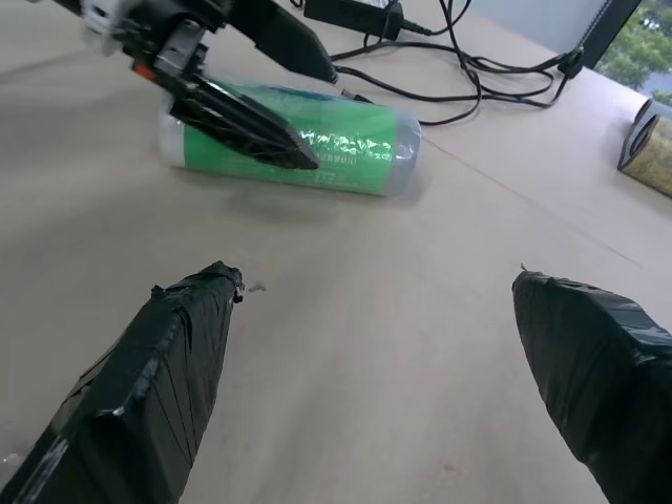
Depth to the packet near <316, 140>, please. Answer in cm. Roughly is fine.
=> 23 cm
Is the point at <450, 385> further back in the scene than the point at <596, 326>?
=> Yes
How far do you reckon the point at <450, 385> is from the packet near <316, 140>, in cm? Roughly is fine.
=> 14 cm
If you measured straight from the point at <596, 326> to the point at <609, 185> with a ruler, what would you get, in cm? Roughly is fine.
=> 36 cm
